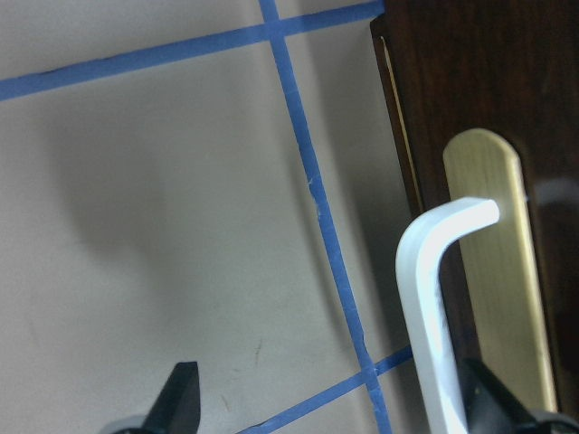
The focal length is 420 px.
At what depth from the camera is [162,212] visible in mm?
246

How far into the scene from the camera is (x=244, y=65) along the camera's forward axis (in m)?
0.25

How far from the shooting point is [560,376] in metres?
0.17

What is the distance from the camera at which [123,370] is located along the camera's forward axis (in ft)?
0.81

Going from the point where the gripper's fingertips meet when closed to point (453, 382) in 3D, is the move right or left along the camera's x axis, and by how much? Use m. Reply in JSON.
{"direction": "right", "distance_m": 0.053}

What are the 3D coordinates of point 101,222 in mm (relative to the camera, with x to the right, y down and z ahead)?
(-107, 2, 235)

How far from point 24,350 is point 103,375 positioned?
0.04m

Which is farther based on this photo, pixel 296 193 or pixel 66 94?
pixel 296 193

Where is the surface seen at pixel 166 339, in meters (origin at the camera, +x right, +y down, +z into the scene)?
(-0.076, 0.073, 0.254)

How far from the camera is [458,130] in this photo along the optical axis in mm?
189

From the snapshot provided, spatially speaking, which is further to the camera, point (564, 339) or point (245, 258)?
point (245, 258)

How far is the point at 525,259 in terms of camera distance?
0.17 m

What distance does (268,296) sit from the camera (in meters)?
0.27

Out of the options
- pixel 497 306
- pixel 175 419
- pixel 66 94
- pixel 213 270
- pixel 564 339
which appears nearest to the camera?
pixel 175 419

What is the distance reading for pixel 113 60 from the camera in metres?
0.23

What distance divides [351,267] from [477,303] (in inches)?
4.09

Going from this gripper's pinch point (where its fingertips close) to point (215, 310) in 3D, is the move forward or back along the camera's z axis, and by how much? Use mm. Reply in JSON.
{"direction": "forward", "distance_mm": 102}

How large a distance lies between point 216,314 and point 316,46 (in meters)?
0.18

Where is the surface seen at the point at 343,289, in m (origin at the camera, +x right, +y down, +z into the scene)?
(0.036, 0.049, 0.290)

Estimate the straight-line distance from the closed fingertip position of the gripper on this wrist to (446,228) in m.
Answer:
0.07

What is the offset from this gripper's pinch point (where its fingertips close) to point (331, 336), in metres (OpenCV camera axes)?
(0.015, 0.024, 0.130)

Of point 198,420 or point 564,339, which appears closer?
point 198,420

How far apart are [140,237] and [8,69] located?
109 millimetres

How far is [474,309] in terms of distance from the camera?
0.20 m

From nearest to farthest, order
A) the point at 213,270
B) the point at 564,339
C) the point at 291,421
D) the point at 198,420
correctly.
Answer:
the point at 198,420 < the point at 564,339 < the point at 213,270 < the point at 291,421

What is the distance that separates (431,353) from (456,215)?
2.25 inches

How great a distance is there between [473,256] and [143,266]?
179 millimetres
